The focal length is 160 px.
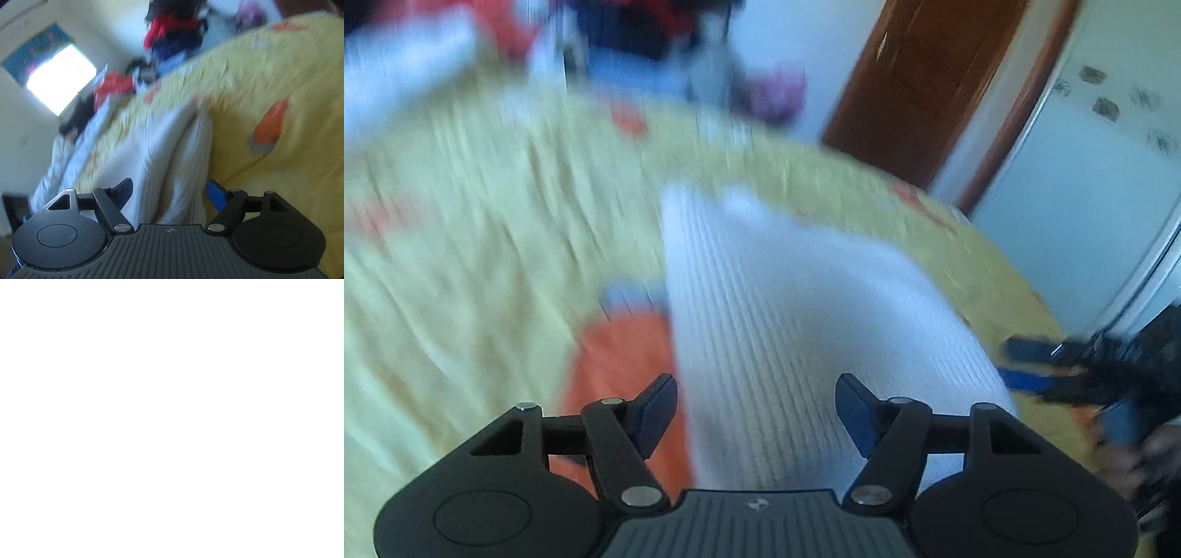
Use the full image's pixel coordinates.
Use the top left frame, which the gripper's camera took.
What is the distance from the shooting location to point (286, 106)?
0.184m

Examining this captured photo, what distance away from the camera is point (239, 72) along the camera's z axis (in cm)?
32.4

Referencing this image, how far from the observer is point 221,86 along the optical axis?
0.341 meters

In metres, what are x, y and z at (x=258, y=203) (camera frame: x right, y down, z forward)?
(0.050, 0.033, 0.075)

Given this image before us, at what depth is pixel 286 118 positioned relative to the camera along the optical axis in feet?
0.571

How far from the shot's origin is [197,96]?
0.389 m

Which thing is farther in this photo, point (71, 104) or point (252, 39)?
point (71, 104)

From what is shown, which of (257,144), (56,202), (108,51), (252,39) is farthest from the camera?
(108,51)

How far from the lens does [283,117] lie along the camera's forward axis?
179mm

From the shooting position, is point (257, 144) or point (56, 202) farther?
point (257, 144)

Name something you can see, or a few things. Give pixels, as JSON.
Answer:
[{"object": "window", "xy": [61, 79]}]

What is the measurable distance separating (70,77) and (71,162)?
2.054 m

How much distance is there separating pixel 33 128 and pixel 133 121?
2.000 metres

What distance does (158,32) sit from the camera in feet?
4.533

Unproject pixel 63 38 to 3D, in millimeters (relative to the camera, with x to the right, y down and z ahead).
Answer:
(-1817, -1813, 1863)

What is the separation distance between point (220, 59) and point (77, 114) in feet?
3.693

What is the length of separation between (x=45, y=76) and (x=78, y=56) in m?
0.679

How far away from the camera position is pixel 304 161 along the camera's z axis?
0.420 feet
